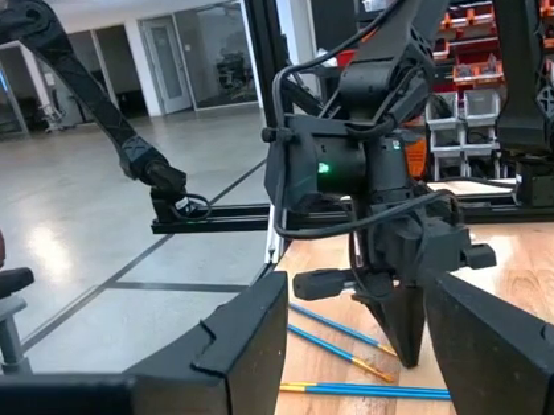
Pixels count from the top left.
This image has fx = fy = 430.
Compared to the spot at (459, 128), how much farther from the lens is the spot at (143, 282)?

Roughly 0.51 meters.

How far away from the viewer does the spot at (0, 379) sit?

Roughly 0.04 meters.

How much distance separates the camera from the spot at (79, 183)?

Roughly 4.82 meters.

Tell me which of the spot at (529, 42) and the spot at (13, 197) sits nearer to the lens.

The spot at (529, 42).

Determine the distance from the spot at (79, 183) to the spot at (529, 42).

Roughly 4.98 meters.

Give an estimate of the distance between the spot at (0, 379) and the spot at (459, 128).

Roughly 2.15 meters.

